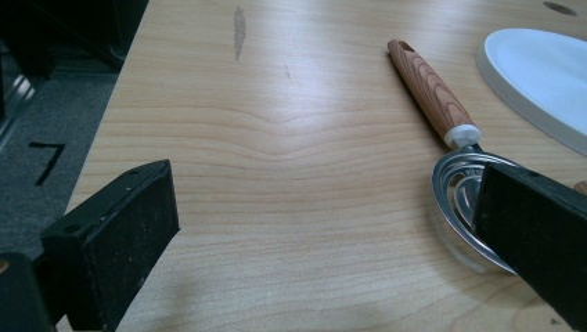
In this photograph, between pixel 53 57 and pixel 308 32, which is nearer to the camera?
pixel 308 32

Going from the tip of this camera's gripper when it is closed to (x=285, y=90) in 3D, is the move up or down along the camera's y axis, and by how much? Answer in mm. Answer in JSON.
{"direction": "up", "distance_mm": 52}

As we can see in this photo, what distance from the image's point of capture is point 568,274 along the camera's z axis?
6.6 centimetres

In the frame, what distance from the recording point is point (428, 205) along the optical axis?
0.500 feet

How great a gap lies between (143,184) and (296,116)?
121mm

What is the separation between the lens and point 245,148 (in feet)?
0.521

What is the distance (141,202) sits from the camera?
0.071 metres

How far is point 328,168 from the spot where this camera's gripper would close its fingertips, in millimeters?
48

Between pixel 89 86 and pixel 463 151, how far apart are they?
1.331 meters

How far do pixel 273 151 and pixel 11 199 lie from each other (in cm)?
99.1

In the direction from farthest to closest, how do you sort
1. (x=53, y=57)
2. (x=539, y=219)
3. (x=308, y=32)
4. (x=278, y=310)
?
1. (x=53, y=57)
2. (x=308, y=32)
3. (x=278, y=310)
4. (x=539, y=219)

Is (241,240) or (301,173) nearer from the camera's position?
(241,240)

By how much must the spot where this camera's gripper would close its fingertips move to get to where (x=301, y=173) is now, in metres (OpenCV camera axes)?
(-0.006, 0.002, 0.042)

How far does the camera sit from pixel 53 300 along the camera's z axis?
53 mm

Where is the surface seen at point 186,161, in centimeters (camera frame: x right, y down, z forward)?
(-5.3, -0.2, 14.8)

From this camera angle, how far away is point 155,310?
104 mm

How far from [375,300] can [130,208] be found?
96 mm

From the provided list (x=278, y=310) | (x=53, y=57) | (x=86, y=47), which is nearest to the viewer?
(x=278, y=310)

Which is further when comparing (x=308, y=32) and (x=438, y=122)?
(x=308, y=32)

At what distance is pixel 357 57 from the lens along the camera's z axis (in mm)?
242

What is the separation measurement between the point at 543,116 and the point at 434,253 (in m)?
0.156

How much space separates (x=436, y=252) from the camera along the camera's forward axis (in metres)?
0.135

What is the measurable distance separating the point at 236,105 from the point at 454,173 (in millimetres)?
127

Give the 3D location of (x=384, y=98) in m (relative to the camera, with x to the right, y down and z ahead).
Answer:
(0.063, -0.047, 0.209)

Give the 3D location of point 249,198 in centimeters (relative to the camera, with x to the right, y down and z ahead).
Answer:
(-2.0, 1.5, 13.9)

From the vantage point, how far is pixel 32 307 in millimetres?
43

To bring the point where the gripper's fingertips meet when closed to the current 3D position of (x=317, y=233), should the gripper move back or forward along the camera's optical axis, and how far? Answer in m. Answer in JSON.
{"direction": "forward", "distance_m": 0.021}
